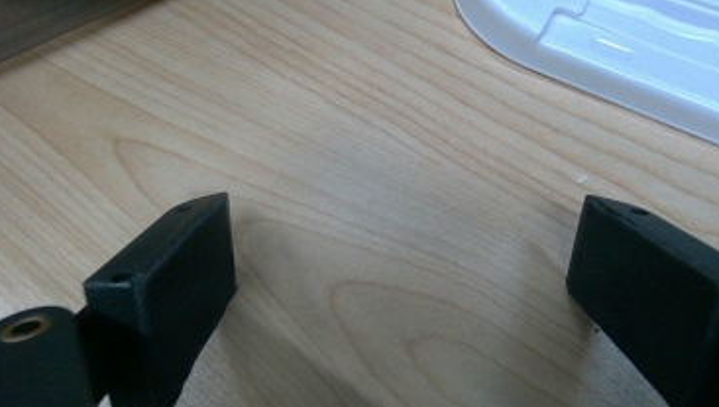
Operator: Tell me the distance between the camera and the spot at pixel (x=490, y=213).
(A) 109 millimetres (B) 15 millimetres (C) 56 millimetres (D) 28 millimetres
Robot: (A) 109 millimetres
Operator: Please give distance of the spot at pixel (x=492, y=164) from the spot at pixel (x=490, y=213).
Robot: 15 millimetres
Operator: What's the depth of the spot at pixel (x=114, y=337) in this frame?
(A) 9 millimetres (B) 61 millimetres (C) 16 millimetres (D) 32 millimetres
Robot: (B) 61 millimetres
